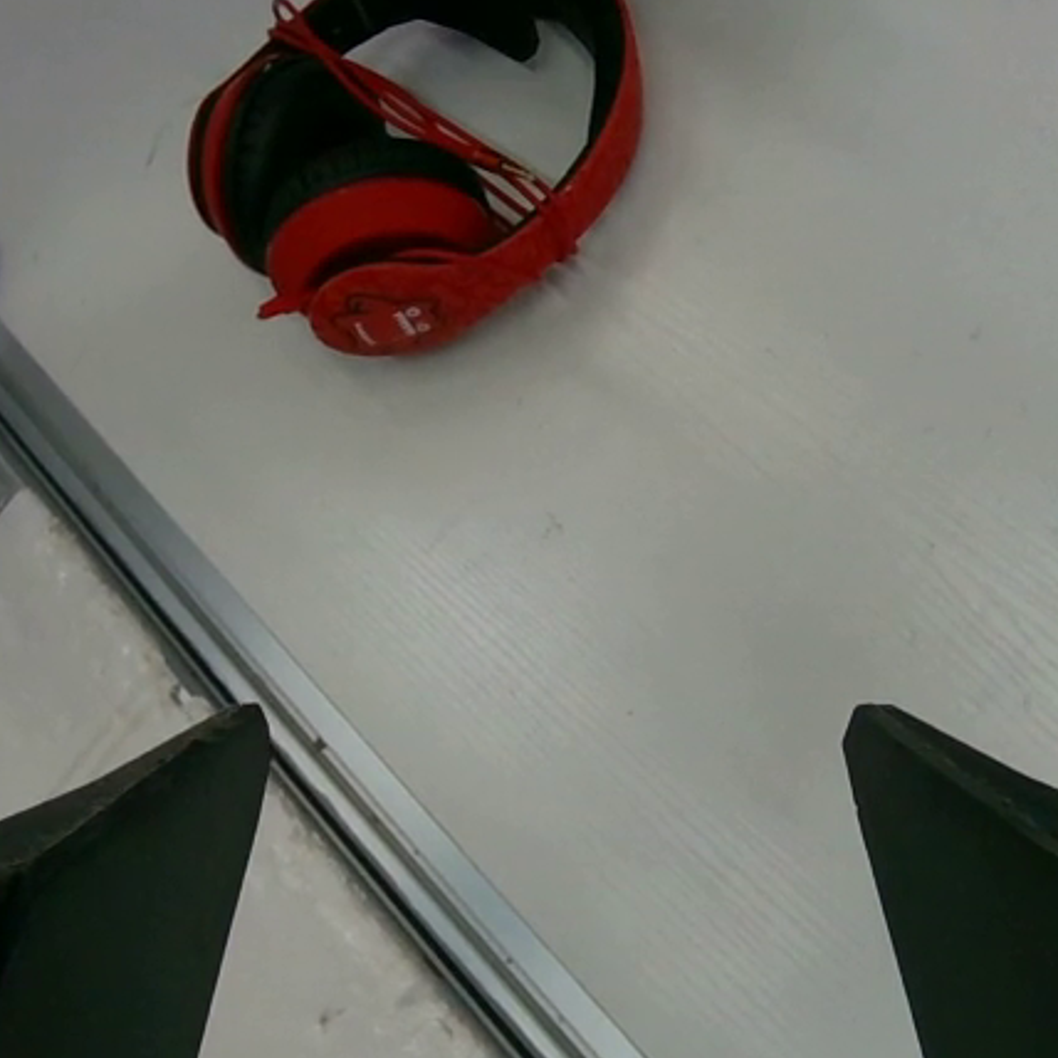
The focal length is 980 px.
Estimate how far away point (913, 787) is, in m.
0.122
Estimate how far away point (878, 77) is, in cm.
36.5
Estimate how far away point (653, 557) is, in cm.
36.2
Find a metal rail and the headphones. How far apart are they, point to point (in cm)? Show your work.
Metal rail: at (574, 1054), depth: about 33.9 cm
Headphones: at (389, 238), depth: about 34.4 cm
Gap in the image plane: about 29.5 cm
Depth gap = 34.4 - 33.9 = 0.5 cm
Distance = sqrt(gap in the image plane^2 + depth gap^2) = sqrt(29.5^2 + 0.5^2) = 29.5 cm
